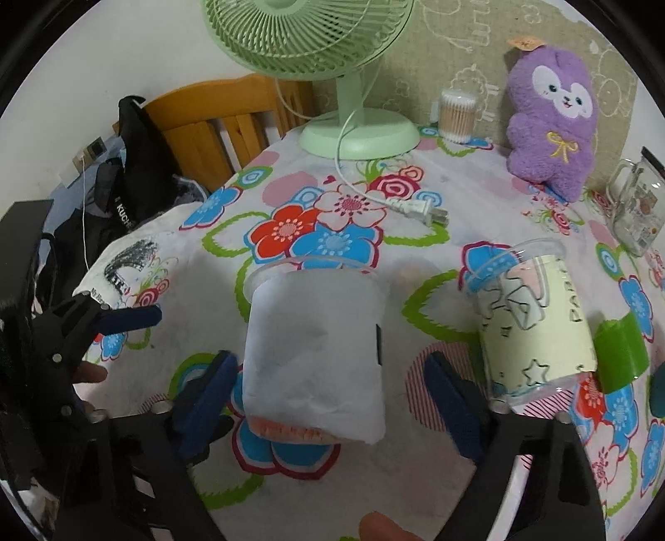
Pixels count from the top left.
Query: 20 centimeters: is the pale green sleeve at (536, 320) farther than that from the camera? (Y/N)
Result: N
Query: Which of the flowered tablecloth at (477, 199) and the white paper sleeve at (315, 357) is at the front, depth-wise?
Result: the white paper sleeve
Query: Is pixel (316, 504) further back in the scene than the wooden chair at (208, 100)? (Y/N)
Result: N
